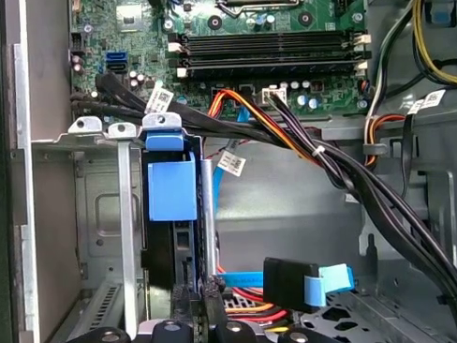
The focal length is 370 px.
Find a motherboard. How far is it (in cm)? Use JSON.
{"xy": [197, 10], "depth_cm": 30.5}
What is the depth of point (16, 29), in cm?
15.3
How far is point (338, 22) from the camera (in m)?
0.30
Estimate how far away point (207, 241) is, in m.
0.17
